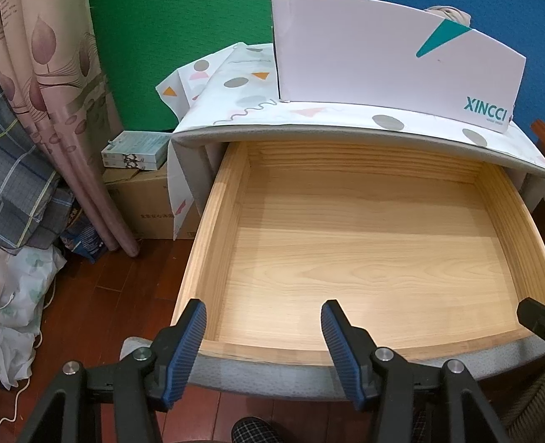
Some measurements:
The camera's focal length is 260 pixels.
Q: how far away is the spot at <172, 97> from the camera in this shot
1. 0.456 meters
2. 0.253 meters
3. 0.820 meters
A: 1
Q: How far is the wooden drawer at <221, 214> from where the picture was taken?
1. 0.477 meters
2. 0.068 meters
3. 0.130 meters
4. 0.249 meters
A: 4
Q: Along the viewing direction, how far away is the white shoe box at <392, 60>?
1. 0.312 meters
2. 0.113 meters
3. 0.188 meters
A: 3
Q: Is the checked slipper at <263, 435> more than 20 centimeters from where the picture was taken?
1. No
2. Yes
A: 2
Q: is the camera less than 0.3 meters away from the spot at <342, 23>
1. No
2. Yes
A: 2
